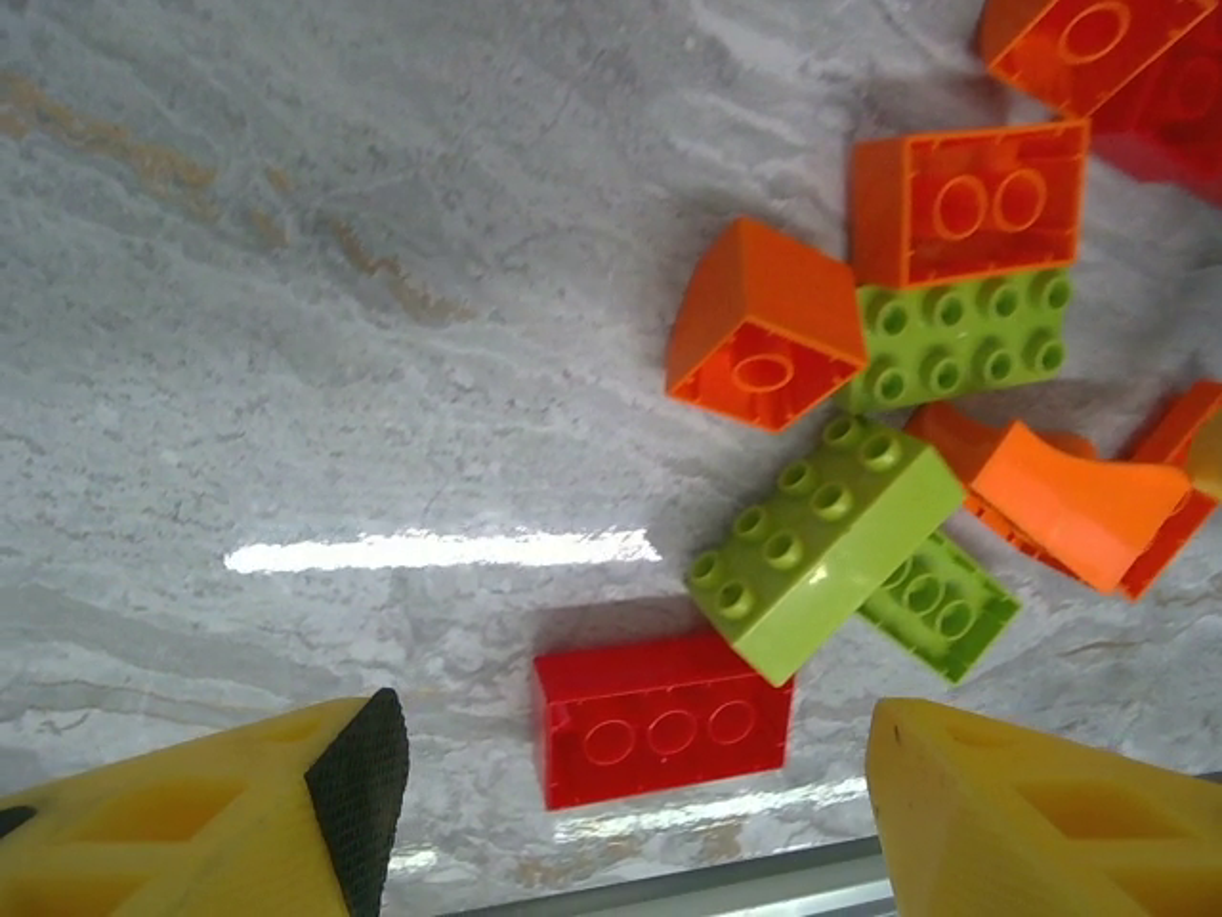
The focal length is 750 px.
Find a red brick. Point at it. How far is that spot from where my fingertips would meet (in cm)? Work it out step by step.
Where the fingertips would meet: pixel (630, 741), depth ≈ 9.3 cm
Red brick: pixel (663, 719), depth ≈ 18.3 cm
Forward = object depth - fingertip depth = 18.3 - 9.3 = 9.0 cm
Right of the fingertips ≈ 0.9 cm
Down from the fingertips ≈ 2.9 cm
Straight-line distance = sqrt(forward^2 + right^2 + down^2) = sqrt(9.0^2 + 0.9^2 + 2.9^2) = 9.5 cm
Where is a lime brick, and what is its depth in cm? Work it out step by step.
Pixel: (825, 545)
Edges: (723, 637), (918, 440)
Span in pixels = sqrt((918 - 723)^2 + (637 - 440)^2) = 277 px
Actual span ≈ 6.3 cm
Distance = focal length * actual span / span in pixels = 750 * 6.3 / 277 = 17.1 cm
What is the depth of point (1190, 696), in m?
0.277
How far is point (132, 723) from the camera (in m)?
0.166
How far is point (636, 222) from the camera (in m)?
0.165
